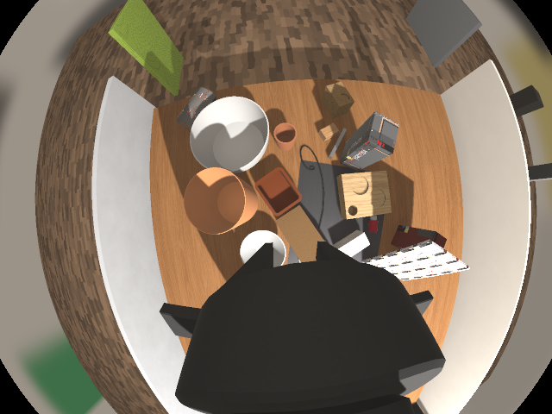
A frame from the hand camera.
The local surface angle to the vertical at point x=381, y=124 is 90°.
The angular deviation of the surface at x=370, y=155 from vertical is 0°.
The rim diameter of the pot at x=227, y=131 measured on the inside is 18.0 cm.
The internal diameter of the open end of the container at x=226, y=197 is 11.4 cm.
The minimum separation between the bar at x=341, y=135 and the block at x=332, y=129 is 0.8 cm.
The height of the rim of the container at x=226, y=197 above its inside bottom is 17.8 cm.
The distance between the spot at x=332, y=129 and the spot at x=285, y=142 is 14.0 cm.
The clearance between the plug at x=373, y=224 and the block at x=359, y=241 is 2.6 cm.
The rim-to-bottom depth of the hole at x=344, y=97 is 0.6 cm.
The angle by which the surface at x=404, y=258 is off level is 65°.
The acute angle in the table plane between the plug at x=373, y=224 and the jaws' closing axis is 88°.
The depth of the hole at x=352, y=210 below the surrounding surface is 3.4 cm.
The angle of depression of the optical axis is 88°.
